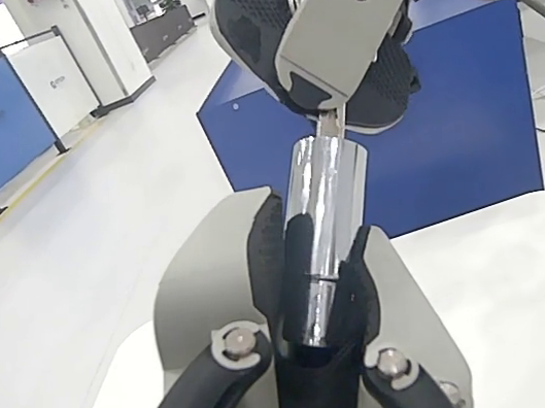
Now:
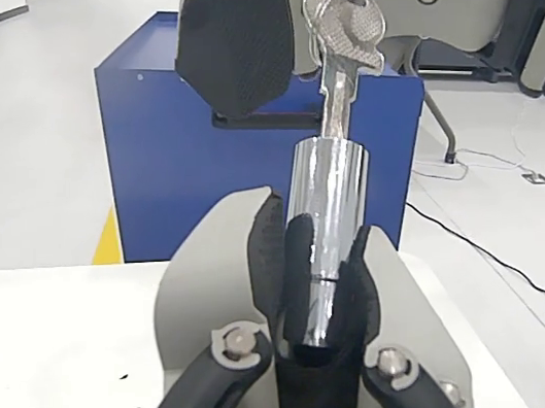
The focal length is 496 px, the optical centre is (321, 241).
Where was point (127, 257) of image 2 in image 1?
hidden
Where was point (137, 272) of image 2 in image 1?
hidden
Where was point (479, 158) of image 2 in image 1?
out of view
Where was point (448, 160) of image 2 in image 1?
out of view
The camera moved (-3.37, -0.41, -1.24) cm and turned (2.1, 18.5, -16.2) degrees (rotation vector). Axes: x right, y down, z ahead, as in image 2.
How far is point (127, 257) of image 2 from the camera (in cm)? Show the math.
In image 1: hidden, so can't triangulate
Depth ≈ 67.7 cm
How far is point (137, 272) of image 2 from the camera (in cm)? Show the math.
In image 1: hidden, so can't triangulate
Depth ≈ 59.0 cm
